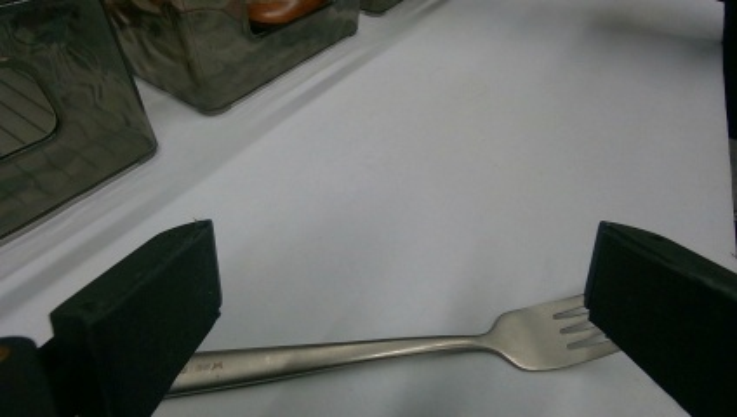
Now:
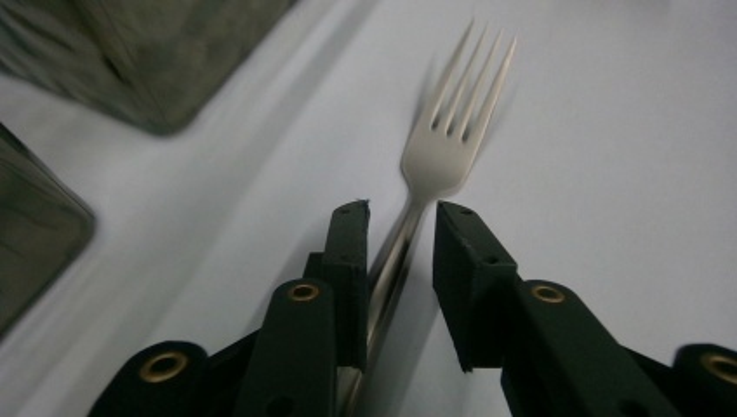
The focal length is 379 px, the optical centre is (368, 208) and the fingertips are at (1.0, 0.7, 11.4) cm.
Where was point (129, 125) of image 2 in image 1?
[190, 107]
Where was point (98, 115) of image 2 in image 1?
[175, 100]
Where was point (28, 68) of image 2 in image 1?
[146, 71]
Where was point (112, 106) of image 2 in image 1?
[184, 94]
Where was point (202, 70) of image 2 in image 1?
[238, 82]
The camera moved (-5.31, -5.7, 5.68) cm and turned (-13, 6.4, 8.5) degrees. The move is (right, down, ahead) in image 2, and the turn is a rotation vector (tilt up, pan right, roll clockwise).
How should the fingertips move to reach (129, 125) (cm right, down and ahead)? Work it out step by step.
Match in image 1: (190, 107)
Lens distortion: small
With the camera's turn undone = (190, 107) rotated by (13, -6.4, -8.5) degrees = (94, 33)
Disparity in y = 33 - 125 = -92 px
Pixels from centre = 33 - 208 = -175 px
Depth = (focal length * move down - pixels from centre * move ahead) / disparity = (379 * (-5.7) - (-175) * 5.68) / (-92) = (-2160.3 - (-994)) / (-92) = -1166.3 / (-92) = 12.7 cm
Right of the camera = (x - centre x) * depth / focal length = (129 - 368) * 12.7 / 379 = -8.0 cm
Down from the camera = (y - centre y) * depth / focal length = (125 - 208) * 12.7 / 379 = -2.8 cm
Offset = (right, down, depth) - fingertips = (-8.0, -2.8, 12.7) - (1.0, 0.7, 11.4) = (-9.0, -3.5, 1.3) cm
Is that point where the fingertips would close? no
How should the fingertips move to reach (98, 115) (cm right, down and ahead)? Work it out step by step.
Match in image 1: (175, 100)
Lens distortion: small
With the camera's turn undone = (175, 100) rotated by (13, -6.4, -8.5) degrees = (73, 27)
Disparity in y = 27 - 115 = -88 px
Pixels from centre = 27 - 208 = -181 px
Depth = (focal length * move down - pixels from centre * move ahead) / disparity = (379 * (-5.7) - (-181) * 5.68) / (-88) = (-2160.3 - (-1028.08)) / (-88) = -1132.22 / (-88) = 12.9 cm
Right of the camera: about -9.4 cm
Down from the camera: about -3.2 cm
Offset = (right, down, depth) - fingertips = (-9.4, -3.2, 12.9) - (1.0, 0.7, 11.4) = (-10.4, -3.9, 1.5) cm
Is that point where the fingertips would close? no
